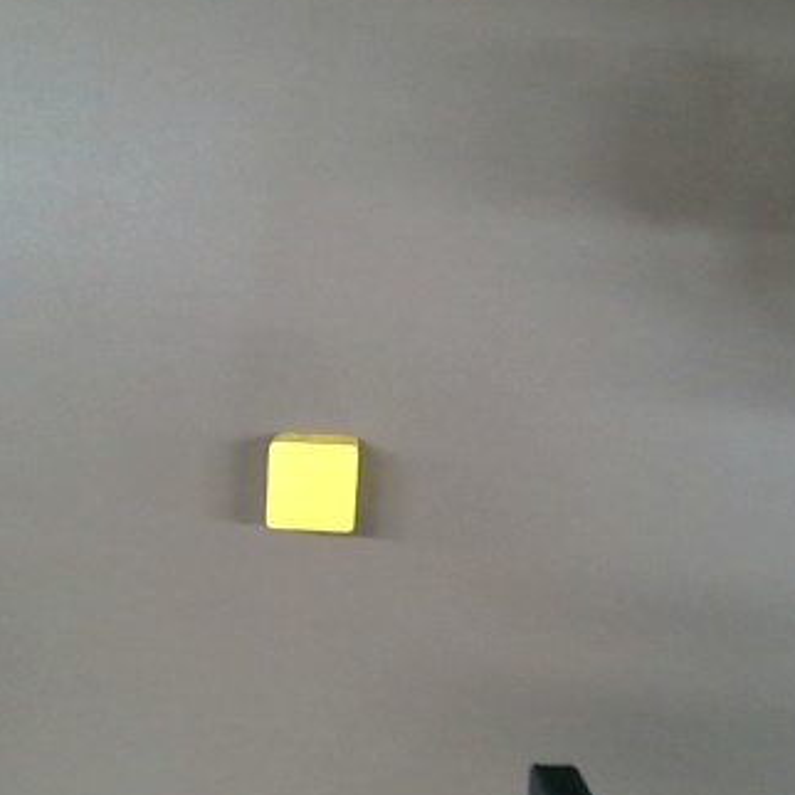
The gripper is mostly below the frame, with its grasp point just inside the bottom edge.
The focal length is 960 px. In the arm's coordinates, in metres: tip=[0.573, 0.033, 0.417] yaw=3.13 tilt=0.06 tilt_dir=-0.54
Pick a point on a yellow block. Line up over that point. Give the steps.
Yellow block: pixel (309, 485)
Where the gripper would land: (329, 490)
Error right in the image ≈ -0.011 m
Error up in the image ≈ 0.004 m
Image right, in the arm's axes = (cos(yaw), sin(yaw)) = (cos(3.13), sin(3.13)) = (-1.000, 0.012)
Image up, in the arm's axes = (-sin(yaw), cos(yaw)) = (-0.012, -1.000)
Move = error right × image right + error up × image up = -0.011 × (-1.000, 0.012) + 0.004 × (-0.012, -1.000) = (0.011, -0.004) m
Target = tip + move = (0.573, 0.033) + (0.011, -0.004) = (0.584, 0.029) m
Length of the move = √(0.011² + (-0.004)²) = 0.012 m
Lined up before the move (within 0.02 m)? 0.012 < 0.02, so yes
